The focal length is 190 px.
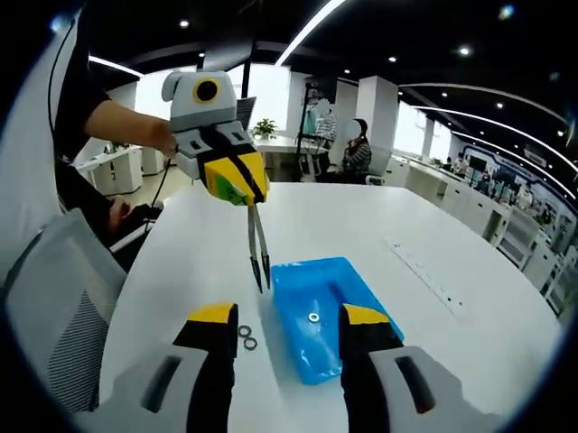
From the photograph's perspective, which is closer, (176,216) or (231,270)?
(231,270)

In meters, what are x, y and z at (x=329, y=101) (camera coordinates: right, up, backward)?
(0.370, 1.129, -1.534)

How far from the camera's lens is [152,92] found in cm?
277.9

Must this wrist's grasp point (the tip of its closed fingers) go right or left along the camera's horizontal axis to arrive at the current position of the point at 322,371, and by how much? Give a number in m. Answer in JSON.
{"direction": "right", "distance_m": 0.033}

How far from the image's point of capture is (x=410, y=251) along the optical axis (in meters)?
0.407

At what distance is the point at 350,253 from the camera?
1.271ft

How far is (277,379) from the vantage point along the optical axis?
0.517ft

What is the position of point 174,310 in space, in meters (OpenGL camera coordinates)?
(-0.166, -0.131, -0.216)

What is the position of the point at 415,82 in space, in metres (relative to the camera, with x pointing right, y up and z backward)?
(2.701, 2.964, -2.603)

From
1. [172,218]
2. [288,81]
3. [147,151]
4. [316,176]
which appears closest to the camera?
[172,218]

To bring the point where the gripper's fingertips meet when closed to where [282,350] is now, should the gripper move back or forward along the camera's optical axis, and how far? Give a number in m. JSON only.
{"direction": "forward", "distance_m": 0.069}

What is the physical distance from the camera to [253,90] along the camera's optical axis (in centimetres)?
346.8

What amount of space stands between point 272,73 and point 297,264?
459.6 cm

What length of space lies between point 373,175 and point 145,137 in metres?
2.261

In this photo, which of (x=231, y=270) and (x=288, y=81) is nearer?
(x=231, y=270)

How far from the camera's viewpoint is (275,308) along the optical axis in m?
0.252

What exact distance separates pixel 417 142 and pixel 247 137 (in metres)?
6.114

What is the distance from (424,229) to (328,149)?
6.582ft

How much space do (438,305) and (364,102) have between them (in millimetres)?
4529

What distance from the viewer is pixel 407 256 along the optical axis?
388 mm

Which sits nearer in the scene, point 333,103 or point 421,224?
point 421,224

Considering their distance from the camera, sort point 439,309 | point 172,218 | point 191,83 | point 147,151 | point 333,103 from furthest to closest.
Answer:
point 147,151, point 333,103, point 172,218, point 439,309, point 191,83

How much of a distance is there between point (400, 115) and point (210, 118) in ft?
18.277

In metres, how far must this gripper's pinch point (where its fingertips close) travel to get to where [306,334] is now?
0.125

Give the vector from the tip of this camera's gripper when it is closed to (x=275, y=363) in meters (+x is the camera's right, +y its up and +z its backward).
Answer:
(-0.021, -0.106, -0.051)

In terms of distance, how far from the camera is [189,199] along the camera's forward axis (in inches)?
21.65

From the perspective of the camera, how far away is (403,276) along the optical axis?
0.326 m
